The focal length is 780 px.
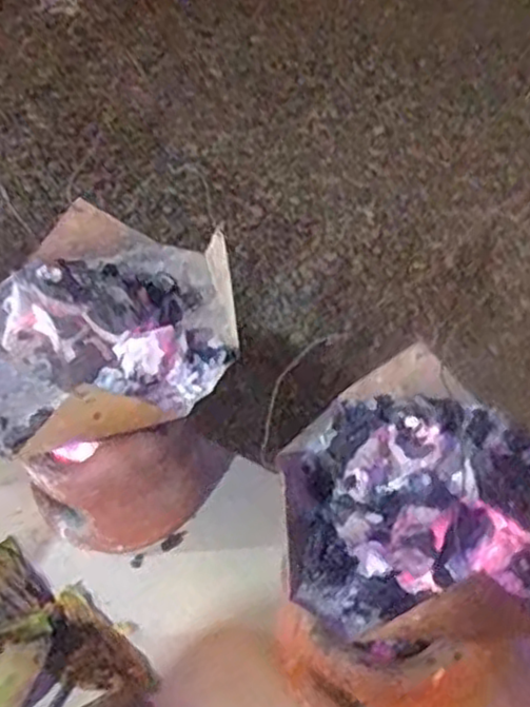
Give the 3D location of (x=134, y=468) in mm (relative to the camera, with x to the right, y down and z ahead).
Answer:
(-123, 109, 720)

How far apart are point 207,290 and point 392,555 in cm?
34.3

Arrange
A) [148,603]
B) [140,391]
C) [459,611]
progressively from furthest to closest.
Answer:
[148,603] > [140,391] > [459,611]

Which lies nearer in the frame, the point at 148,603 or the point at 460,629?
the point at 460,629

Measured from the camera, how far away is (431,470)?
58.1 cm

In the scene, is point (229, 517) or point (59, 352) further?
point (229, 517)

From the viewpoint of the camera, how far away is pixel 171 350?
67.6cm

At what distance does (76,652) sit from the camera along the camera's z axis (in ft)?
2.295

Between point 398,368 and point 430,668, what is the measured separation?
0.773 ft

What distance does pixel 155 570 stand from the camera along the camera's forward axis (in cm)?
78.1

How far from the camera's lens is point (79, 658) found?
697 millimetres

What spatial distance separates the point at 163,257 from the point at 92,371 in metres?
0.222

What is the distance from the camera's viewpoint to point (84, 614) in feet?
2.372

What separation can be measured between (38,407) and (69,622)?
22.7 centimetres

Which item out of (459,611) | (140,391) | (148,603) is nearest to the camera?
(459,611)

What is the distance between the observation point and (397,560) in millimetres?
524

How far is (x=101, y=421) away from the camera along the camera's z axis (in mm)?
593

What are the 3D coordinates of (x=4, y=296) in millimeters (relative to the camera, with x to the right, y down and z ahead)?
(-239, -50, 720)

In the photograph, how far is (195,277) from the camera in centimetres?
77.7

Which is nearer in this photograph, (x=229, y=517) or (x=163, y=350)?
(x=163, y=350)

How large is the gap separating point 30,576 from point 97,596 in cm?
7.1

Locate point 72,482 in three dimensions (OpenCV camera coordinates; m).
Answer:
(-0.182, 0.122, 0.717)

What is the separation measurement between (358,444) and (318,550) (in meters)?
0.089
